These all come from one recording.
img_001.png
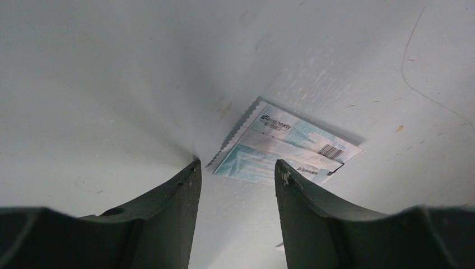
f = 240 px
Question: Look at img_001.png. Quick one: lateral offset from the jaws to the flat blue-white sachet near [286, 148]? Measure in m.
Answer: Right by 0.033 m

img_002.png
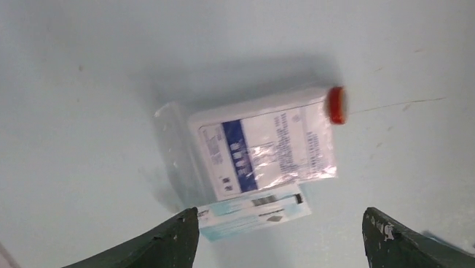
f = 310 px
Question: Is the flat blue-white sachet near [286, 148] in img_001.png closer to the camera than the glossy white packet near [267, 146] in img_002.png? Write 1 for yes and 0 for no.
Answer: 1

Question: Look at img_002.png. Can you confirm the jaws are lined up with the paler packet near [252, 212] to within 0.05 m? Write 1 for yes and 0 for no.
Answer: 0

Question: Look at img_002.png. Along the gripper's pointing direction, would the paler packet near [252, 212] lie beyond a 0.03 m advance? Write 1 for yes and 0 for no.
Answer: 1

